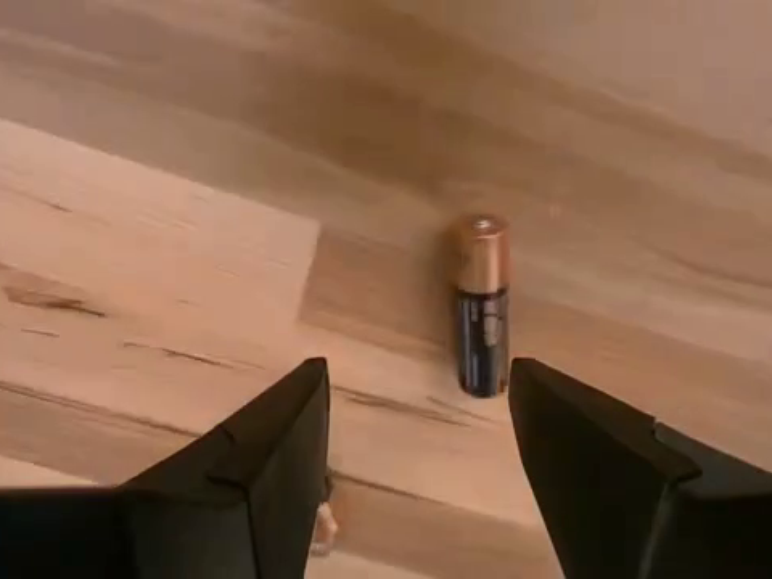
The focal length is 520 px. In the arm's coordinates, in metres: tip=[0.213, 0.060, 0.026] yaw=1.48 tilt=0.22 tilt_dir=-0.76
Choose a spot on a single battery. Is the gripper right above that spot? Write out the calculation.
Single battery: at (478, 327)
Where the gripper would land: (437, 288)
Error right in the picture ≈ 0.012 m
Error up in the picture ≈ -0.007 m
Picture right, in the arm's axes = (cos(yaw), sin(yaw)) = (cos(1.48), sin(1.48)) = (0.091, 0.996)
Picture up, in the arm's axes = (-sin(yaw), cos(yaw)) = (-0.996, 0.091)
Move = error right × picture right + error up × picture up = 0.012 × (0.091, 0.996) + (-0.007) × (-0.996, 0.091) = (0.008, 0.011) m
Goal = tip + move = (0.213, 0.060) + (0.008, 0.011) = (0.221, 0.071) m
Length of the move = √(0.008² + 0.011²) = 0.014 m
Lined up (within 0.02 m)? 0.014 < 0.02, so yes
